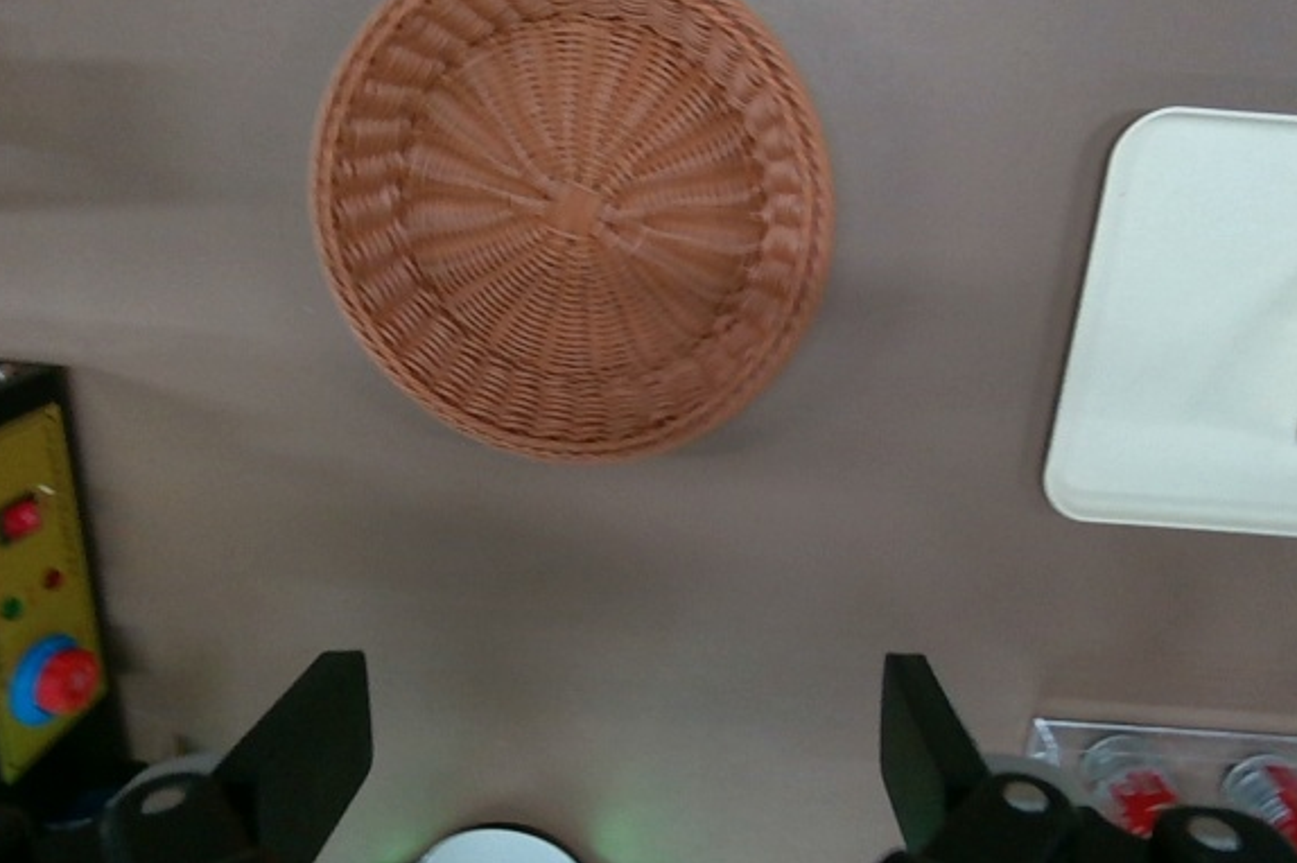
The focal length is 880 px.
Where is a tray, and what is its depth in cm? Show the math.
Pixel: (1230, 211)
Endpoints: (1227, 530), (1257, 113)
Size in pixels = √((1257 - 1227)² + (530 - 113)²) = 418 px
True size ≈ 27.2 cm
Distance from the camera = focal length × true size / size in pixels = 880 × 27.2 / 418 = 57.3 cm
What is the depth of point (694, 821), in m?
0.693
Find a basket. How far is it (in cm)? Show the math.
Pixel: (572, 199)
Endpoints: (312, 196), (830, 196)
Size in pixels = 830 - 312 = 518 px
True size ≈ 29.1 cm
Distance from the camera = focal length × true size / size in pixels = 880 × 29.1 / 518 = 49.4 cm
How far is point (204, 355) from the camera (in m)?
0.584
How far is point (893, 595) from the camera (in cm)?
62.1
